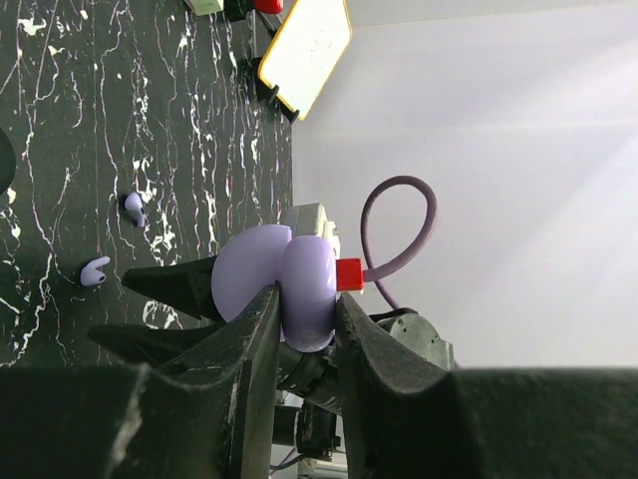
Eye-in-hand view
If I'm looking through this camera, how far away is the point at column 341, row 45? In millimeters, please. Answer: 806 mm from the camera.
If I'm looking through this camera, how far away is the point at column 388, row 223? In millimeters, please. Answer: 871 mm from the camera.
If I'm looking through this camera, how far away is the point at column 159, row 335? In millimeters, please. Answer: 256 mm from the camera.
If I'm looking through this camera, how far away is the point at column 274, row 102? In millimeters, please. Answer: 752 mm from the camera.
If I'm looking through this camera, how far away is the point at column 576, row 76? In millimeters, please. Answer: 780 mm from the camera.
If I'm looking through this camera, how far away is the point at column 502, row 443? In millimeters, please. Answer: 32 mm from the camera.
